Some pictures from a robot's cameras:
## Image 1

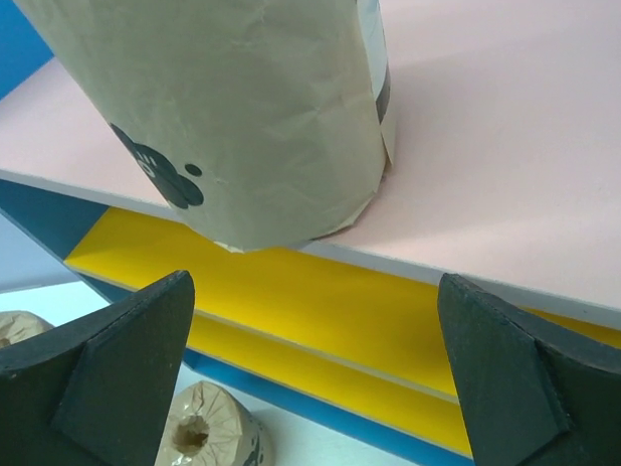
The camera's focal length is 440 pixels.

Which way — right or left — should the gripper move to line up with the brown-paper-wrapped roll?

left

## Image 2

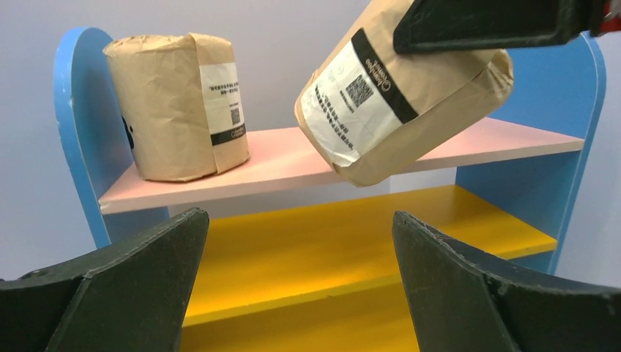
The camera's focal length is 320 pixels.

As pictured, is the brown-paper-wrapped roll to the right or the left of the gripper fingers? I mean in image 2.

left

